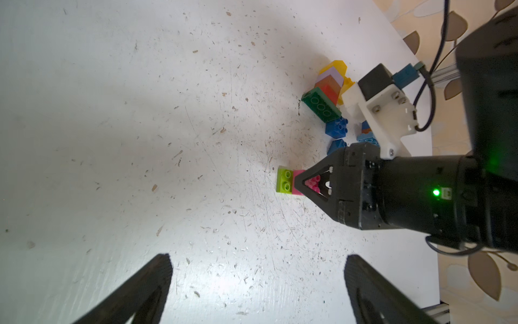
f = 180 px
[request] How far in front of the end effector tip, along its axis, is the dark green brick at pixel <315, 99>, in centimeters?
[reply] Around 23.8 centimeters.
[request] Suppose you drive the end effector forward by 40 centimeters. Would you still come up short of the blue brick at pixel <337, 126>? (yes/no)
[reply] No.
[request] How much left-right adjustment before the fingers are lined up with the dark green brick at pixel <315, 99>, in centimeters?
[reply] 9.3 centimeters right.
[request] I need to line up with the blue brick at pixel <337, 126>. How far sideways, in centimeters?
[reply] 13.4 centimeters right.
